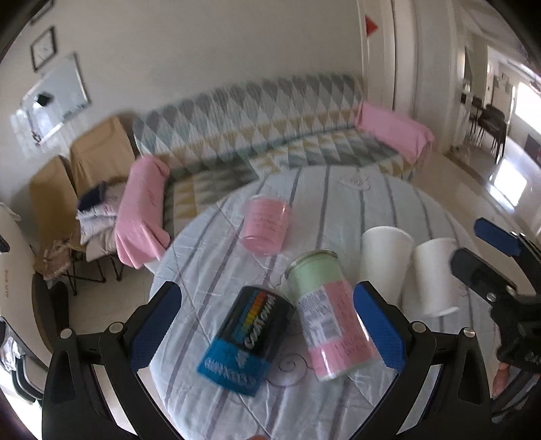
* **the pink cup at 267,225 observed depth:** 0.281 m
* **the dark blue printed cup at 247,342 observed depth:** 0.163 m
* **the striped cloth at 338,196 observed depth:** 0.360 m
